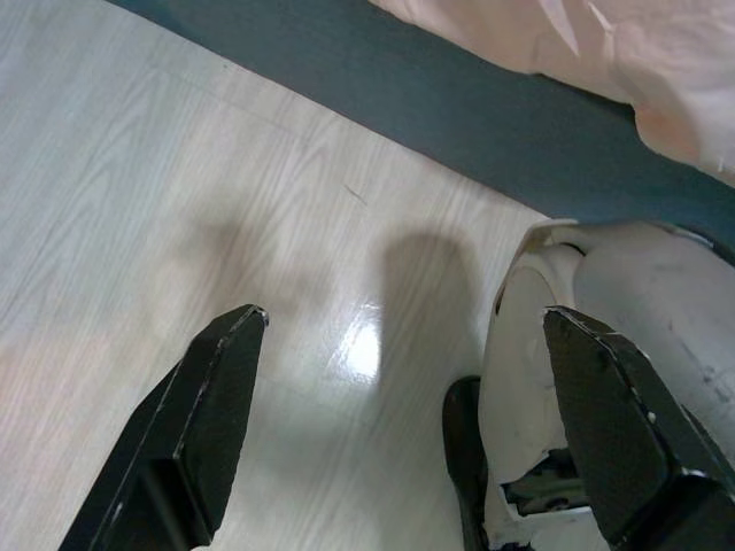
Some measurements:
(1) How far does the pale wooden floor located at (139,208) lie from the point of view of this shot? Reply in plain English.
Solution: As far as I can tell, the pale wooden floor located at (139,208) is 50.1 centimetres from the camera.
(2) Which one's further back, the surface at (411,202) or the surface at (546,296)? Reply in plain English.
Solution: Comparing the surface at (546,296) and the surface at (411,202), the more distant object is the surface at (411,202).
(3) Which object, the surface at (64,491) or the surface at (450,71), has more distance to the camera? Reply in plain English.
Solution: Checking the surface at (64,491) against the surface at (450,71), the farther from the camera turns out to be the surface at (64,491).
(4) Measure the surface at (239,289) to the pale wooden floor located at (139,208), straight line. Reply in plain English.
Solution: The Euclidean distance from the surface at (239,289) to the pale wooden floor located at (139,208) measures 14.0 centimetres.
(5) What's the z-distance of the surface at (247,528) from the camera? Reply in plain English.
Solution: The picture puts the surface at (247,528) at a depth of 48.8 centimetres.
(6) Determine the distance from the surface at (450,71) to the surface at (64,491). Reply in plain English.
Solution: Measured point to point, the surface at (450,71) and the surface at (64,491) are 53.2 centimetres apart.
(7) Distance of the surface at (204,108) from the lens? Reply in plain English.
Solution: The picture puts the surface at (204,108) at a depth of 51.7 centimetres.
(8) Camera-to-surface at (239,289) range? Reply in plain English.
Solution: The z-distance from the camera to the surface at (239,289) is 50.1 centimetres.
